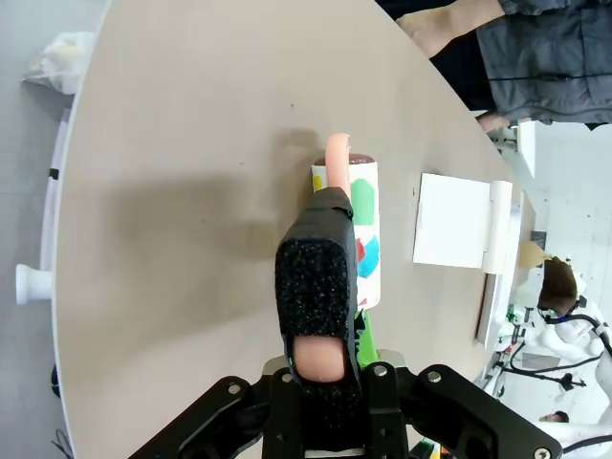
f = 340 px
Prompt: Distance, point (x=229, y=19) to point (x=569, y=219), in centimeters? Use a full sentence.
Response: The real-world distance between point (x=229, y=19) and point (x=569, y=219) is approximately 435.9 centimeters.

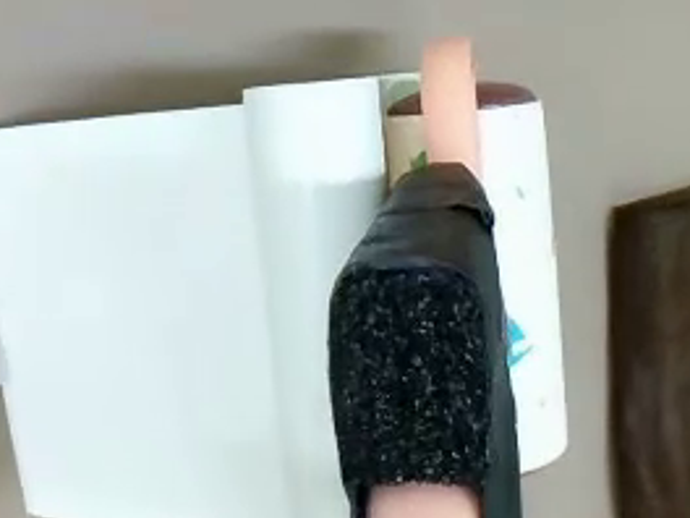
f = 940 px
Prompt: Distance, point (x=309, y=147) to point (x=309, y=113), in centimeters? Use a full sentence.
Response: The real-world distance between point (x=309, y=147) and point (x=309, y=113) is approximately 0.6 centimeters.

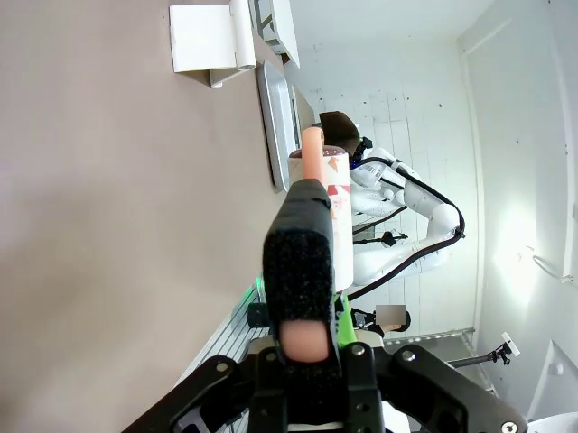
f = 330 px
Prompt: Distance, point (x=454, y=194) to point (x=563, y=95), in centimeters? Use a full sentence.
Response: The real-world distance between point (x=454, y=194) and point (x=563, y=95) is approximately 222.7 centimeters.

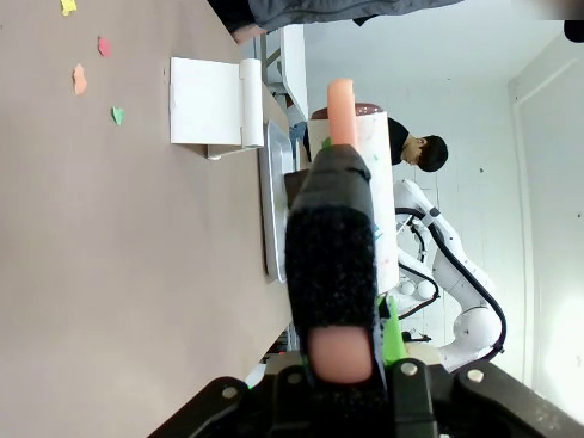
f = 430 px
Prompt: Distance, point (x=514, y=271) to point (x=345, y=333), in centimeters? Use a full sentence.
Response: The real-world distance between point (x=514, y=271) and point (x=345, y=333) is approximately 443.4 centimeters.

